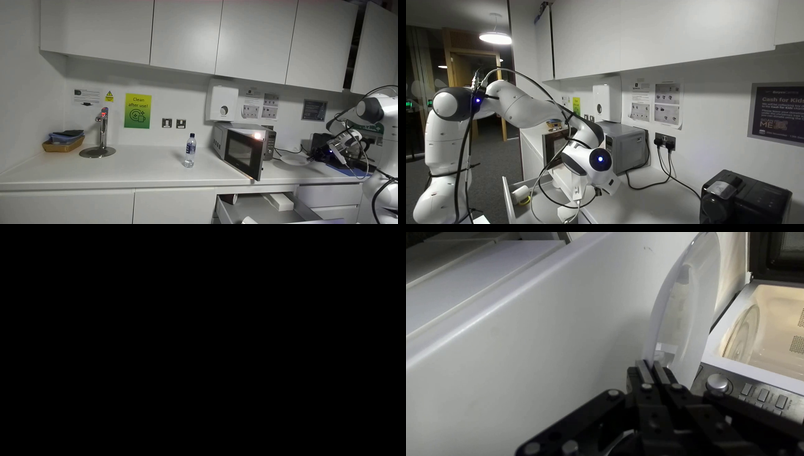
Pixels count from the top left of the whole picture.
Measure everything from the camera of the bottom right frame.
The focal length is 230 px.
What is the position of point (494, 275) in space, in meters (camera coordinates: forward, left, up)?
(0.249, 0.117, 0.073)

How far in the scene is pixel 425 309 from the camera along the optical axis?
8.90 inches

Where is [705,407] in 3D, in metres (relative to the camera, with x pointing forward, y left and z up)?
(0.104, -0.045, -0.028)

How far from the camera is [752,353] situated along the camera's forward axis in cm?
72.6

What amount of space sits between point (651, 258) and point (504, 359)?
8.53 inches

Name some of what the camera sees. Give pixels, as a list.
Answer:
- glass turntable (742, 335)
- white plate (702, 299)

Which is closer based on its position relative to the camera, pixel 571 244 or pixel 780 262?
pixel 571 244

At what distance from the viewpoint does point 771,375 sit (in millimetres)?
384

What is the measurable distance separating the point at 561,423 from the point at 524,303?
12.3 centimetres

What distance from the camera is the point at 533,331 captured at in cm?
20.3

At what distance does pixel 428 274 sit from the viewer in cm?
33.6

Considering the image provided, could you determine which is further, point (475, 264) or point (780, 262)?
point (780, 262)

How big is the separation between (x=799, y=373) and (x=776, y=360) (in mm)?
63

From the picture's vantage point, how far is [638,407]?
0.332 feet

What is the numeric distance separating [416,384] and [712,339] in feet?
1.63

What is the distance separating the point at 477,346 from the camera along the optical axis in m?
0.17

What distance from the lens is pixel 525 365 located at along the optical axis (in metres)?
0.20
